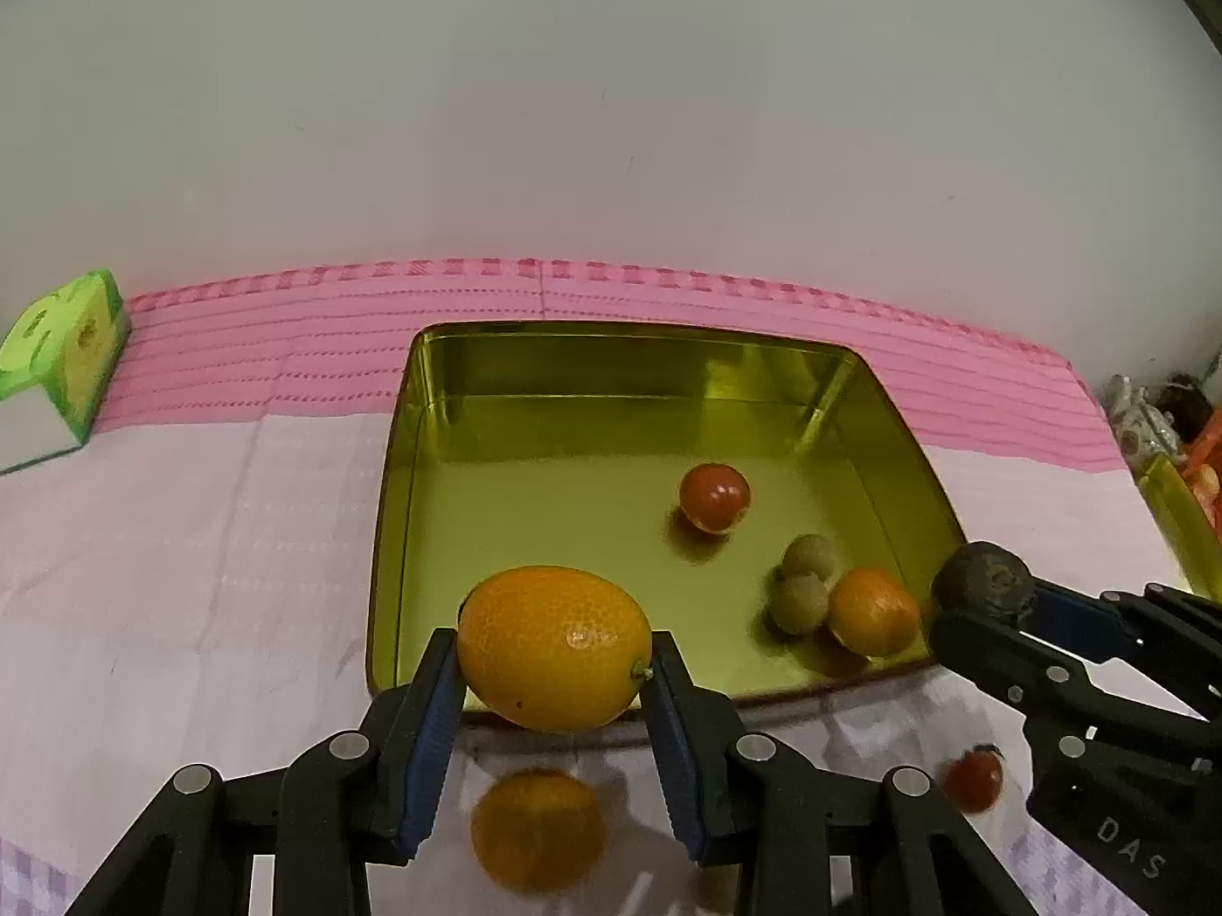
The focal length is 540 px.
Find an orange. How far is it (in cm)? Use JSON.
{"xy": [554, 647], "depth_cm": 9.7}
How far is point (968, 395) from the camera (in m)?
0.316
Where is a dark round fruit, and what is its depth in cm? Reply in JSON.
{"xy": [986, 580], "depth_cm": 11.7}
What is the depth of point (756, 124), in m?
0.268
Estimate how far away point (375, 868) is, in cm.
14.2
